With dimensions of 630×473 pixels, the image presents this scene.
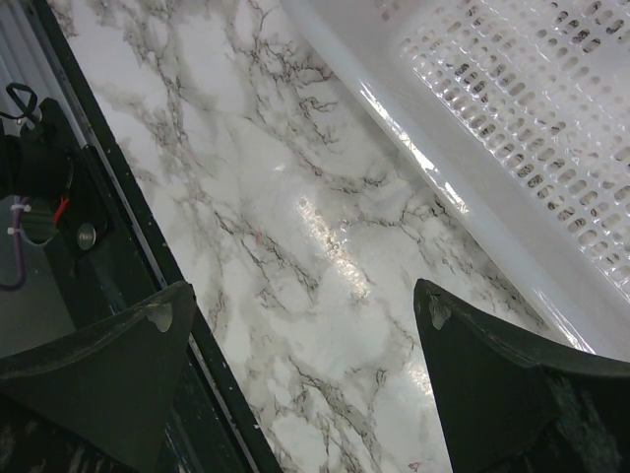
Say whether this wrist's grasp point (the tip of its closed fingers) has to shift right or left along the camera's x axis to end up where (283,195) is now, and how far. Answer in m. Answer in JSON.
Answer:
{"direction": "left", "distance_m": 0.024}

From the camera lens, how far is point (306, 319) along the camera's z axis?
327 mm

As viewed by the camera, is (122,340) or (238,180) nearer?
(122,340)

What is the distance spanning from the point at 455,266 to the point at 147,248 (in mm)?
309

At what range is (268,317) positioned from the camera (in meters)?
0.34

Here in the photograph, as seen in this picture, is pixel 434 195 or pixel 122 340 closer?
pixel 122 340

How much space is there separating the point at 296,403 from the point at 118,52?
0.42 meters

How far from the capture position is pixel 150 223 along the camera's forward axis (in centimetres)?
40.8

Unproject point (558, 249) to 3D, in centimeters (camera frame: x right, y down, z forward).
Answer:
(15.9, 0.7, 25.3)

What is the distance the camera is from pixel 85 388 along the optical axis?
0.08m

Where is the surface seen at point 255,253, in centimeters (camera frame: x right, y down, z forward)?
(-5.6, 1.4, 35.0)

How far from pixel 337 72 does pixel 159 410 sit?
182 millimetres

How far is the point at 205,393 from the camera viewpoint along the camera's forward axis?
367 millimetres

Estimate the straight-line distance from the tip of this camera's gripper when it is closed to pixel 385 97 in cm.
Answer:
11.6

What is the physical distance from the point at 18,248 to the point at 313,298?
1.336 feet

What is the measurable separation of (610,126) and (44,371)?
311 mm

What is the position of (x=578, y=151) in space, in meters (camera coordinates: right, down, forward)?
(0.172, -0.057, 0.252)

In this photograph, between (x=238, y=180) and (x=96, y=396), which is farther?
(x=238, y=180)

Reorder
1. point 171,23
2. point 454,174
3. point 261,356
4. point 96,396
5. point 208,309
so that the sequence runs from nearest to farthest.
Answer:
1. point 96,396
2. point 454,174
3. point 261,356
4. point 208,309
5. point 171,23

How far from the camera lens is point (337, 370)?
314 millimetres

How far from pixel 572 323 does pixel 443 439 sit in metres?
0.16

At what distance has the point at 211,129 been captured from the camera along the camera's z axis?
0.38 m

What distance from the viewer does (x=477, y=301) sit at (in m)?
0.27

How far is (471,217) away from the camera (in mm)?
179

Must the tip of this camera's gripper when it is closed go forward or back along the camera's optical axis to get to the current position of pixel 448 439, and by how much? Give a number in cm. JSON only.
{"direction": "back", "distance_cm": 3.8}

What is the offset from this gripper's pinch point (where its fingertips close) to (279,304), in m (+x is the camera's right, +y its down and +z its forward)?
(-0.028, 0.038, 0.189)

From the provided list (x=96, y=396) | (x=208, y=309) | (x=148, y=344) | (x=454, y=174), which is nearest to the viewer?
(x=96, y=396)
